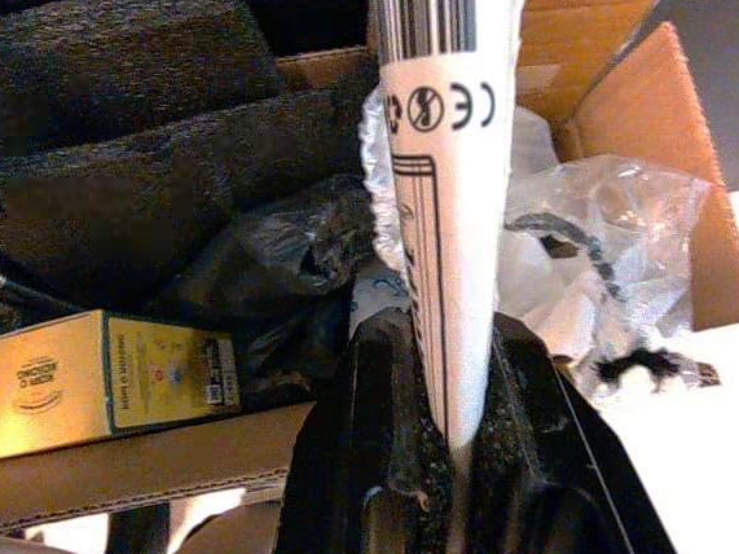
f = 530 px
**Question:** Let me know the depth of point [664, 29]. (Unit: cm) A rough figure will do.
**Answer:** 28 cm

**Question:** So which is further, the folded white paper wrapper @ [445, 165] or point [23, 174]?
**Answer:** point [23, 174]

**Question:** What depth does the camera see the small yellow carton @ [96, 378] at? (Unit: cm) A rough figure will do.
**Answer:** 31 cm

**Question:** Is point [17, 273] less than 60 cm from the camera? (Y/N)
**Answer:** Y

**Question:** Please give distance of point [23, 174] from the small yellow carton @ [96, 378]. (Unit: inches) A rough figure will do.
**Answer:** 5 in

